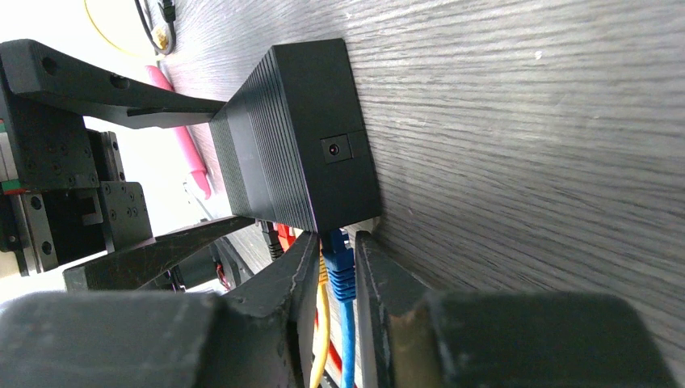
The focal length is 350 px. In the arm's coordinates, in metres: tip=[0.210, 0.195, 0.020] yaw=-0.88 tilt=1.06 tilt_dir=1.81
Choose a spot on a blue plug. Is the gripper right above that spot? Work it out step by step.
Blue plug: at (339, 274)
Where the gripper would land: (359, 227)
Offset right in the image ≈ 0.014 m (measured parallel to the ground, though from here the point appears left of the landing spot)
Offset up in the image ≈ -0.008 m
Image right, in the arm's axes = (cos(yaw), sin(yaw)) = (cos(-0.88), sin(-0.88)) = (0.637, -0.771)
Image up, in the arm's axes = (-sin(yaw), cos(yaw)) = (0.771, 0.637)
Move = offset right * image right + offset up * image up = 0.014 * (0.637, -0.771) + (-0.008) * (0.771, 0.637) = (0.003, -0.016) m
New position = tip + move = (0.210, 0.195) + (0.003, -0.016) = (0.213, 0.179) m
Distance to move = sqrt(0.003^2 + (-0.016)^2) = 0.016 m
Lined up (within 0.02 m)? 0.016 < 0.02, so yes
